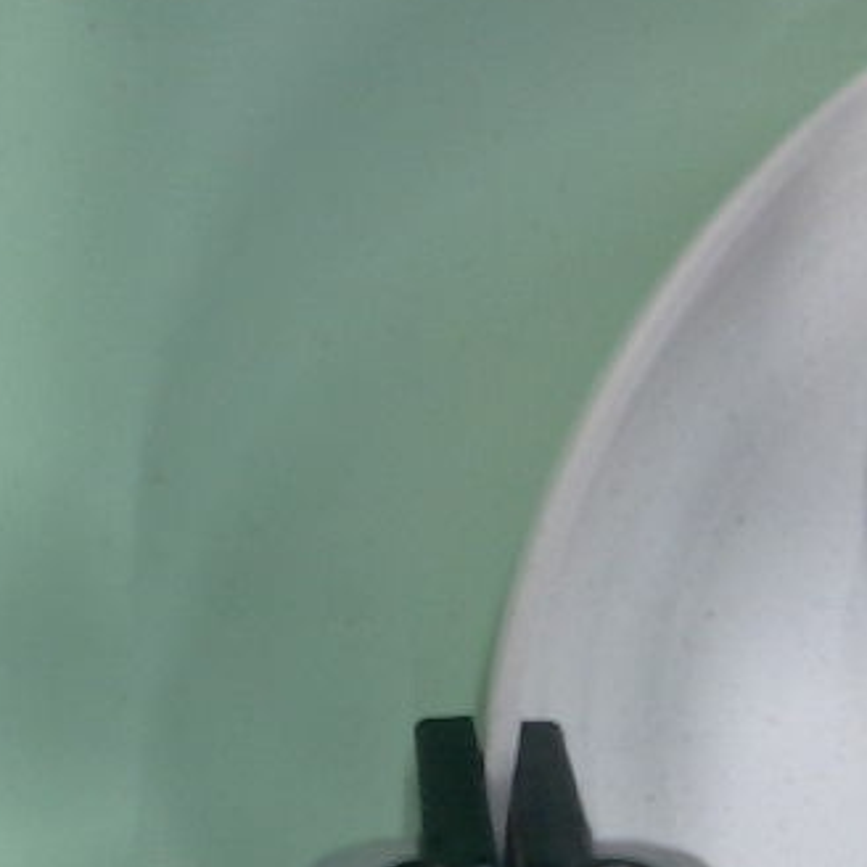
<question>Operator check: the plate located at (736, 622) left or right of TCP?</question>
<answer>right</answer>
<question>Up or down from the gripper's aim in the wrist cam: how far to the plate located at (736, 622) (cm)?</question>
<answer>up by 2.2</answer>
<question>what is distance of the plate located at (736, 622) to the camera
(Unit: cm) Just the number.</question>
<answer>16.3</answer>
